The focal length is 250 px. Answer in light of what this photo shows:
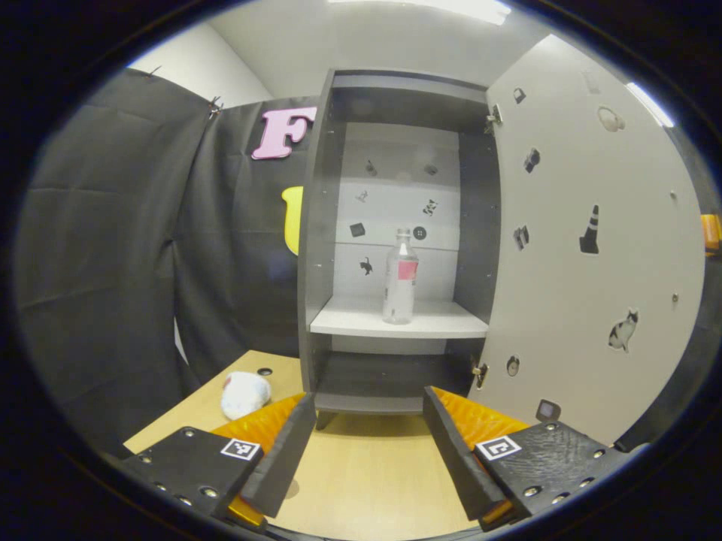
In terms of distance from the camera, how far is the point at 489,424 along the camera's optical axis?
3.28 inches

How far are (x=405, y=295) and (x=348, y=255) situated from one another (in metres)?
0.288

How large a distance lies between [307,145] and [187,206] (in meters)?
0.610

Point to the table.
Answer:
[370,480]

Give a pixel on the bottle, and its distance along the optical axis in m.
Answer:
(398, 276), 0.454 m

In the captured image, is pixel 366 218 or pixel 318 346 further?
pixel 366 218

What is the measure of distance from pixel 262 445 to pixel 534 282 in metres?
0.371

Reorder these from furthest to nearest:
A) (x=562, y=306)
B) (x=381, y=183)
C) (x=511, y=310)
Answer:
(x=381, y=183)
(x=511, y=310)
(x=562, y=306)

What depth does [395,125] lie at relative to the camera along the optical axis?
0.648 metres

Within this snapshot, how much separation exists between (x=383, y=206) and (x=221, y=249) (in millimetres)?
672

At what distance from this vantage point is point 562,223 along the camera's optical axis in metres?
0.218

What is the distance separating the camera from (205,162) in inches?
32.64

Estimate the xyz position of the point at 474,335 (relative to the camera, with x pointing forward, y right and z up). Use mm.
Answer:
(419, 222, -145)

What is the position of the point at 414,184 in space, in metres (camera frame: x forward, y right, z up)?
(0.666, 0.157, 0.294)

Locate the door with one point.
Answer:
[587,255]

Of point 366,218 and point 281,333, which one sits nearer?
point 366,218

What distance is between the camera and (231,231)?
86.4cm

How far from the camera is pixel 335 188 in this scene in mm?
612

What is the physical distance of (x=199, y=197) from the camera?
32.93 inches

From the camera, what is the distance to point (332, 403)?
45.4 centimetres
